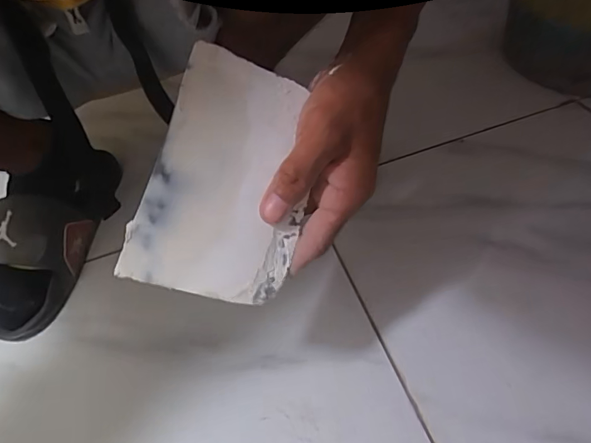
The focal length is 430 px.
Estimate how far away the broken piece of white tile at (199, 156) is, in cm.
25.6
